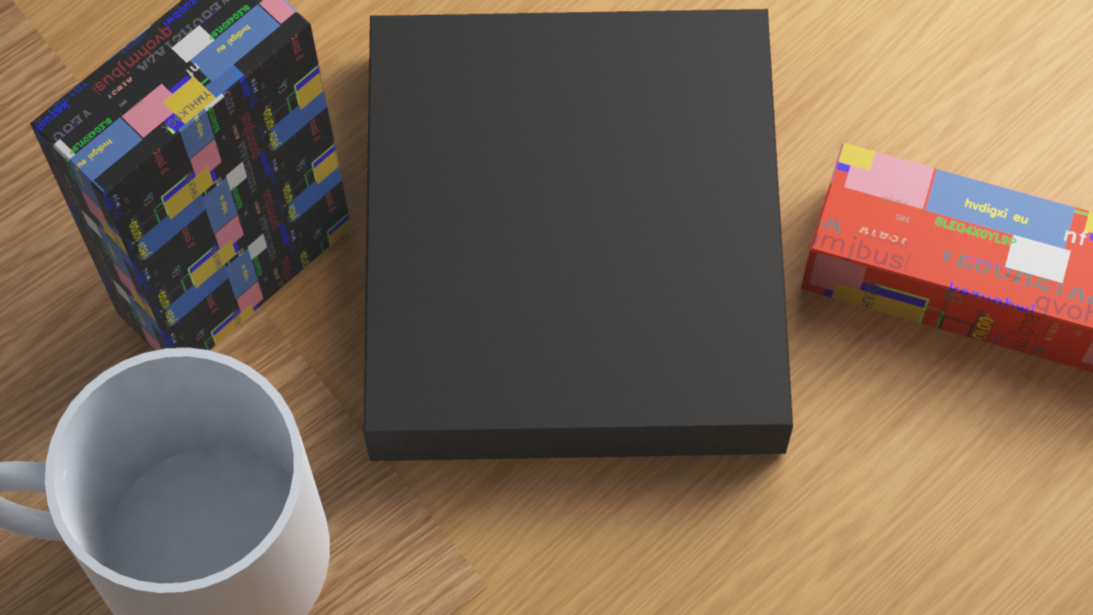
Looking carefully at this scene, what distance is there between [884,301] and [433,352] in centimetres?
17.1

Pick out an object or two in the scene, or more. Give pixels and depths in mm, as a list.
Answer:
- box [201, 166]: 766 mm

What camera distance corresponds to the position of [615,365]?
2.766 feet

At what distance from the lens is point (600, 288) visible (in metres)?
0.855

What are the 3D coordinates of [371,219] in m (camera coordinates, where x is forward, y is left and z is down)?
(0.866, 0.065, -0.032)

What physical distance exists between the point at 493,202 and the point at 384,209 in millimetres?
41

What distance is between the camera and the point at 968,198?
33.94 inches

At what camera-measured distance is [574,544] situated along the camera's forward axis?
851 millimetres

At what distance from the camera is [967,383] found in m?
0.874

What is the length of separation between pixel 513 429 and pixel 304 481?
0.097m

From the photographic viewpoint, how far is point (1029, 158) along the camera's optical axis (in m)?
0.910

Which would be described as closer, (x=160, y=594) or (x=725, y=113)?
(x=160, y=594)

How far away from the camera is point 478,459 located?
0.862 m

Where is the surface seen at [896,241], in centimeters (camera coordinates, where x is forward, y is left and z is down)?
(85.5, -12.8, -2.4)

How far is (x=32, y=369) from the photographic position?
2.879 ft

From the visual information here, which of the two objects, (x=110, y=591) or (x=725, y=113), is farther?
(x=725, y=113)

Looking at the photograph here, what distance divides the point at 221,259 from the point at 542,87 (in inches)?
5.66
